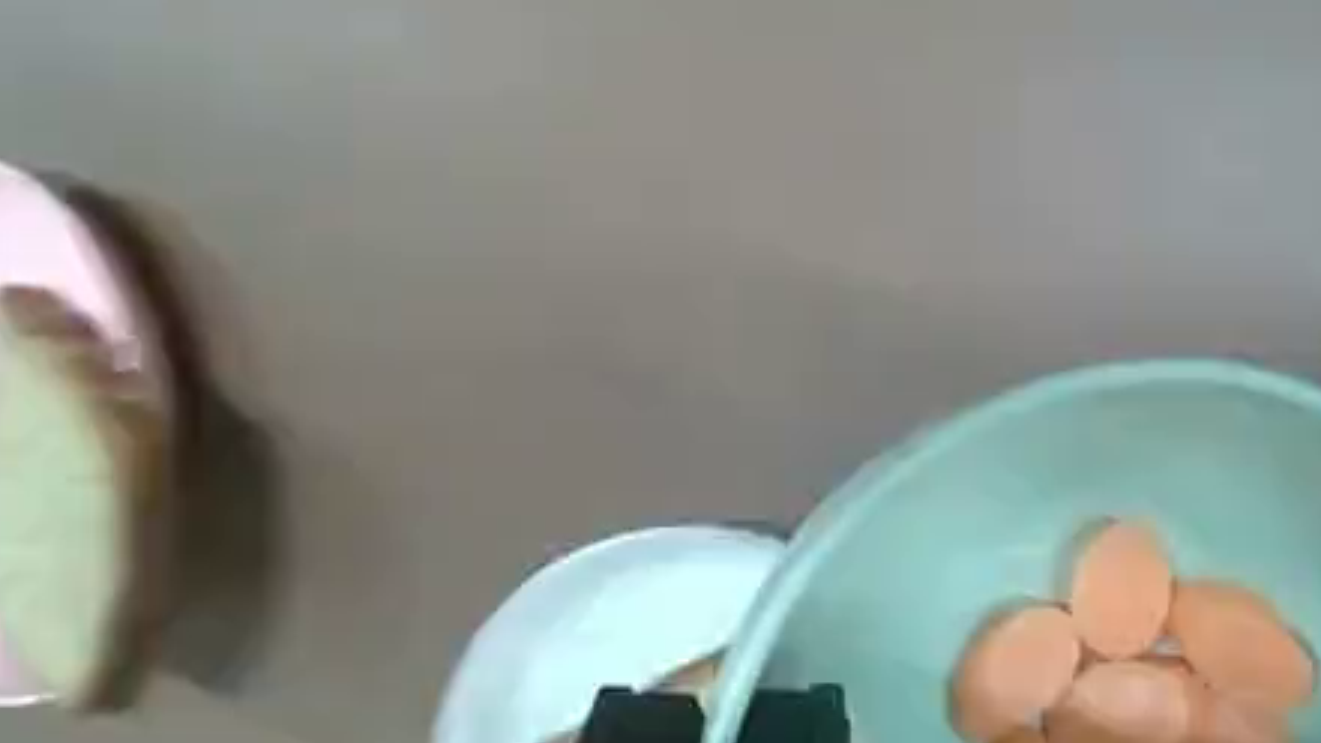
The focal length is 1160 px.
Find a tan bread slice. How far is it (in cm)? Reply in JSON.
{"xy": [70, 447], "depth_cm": 35.6}
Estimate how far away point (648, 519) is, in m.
0.320
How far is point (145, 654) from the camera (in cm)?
35.1
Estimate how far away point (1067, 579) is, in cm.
17.9
